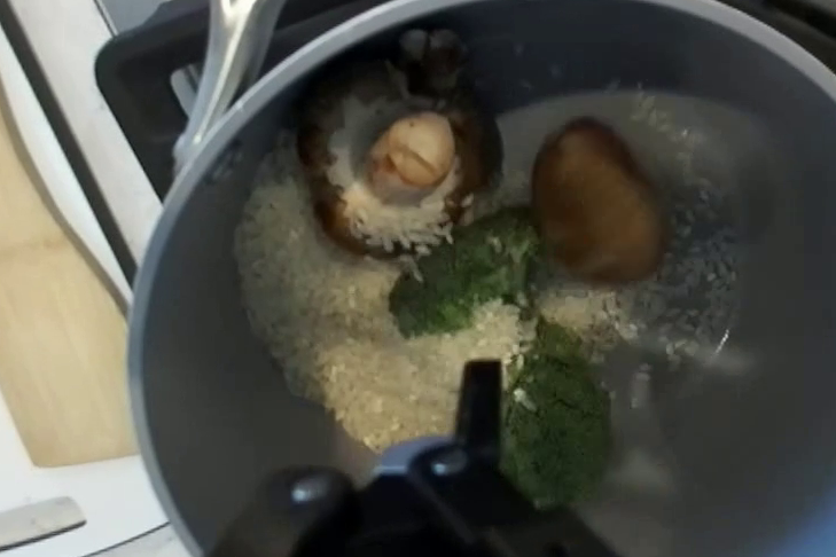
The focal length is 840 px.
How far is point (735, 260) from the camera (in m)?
0.309
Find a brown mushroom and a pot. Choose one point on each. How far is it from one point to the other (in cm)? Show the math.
Brown mushroom: pixel (594, 197), depth ≈ 27.4 cm
Pot: pixel (726, 504), depth ≈ 29.2 cm
Gap in the image plane ≈ 11.4 cm
Depth gap = 29.2 − 27.4 = 1.8 cm
Straight-line distance = √(gap in the image plane² + depth gap²) = √(11.4² + 1.8²) = 11.5 cm
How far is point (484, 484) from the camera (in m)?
0.116
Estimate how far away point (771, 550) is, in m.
0.262
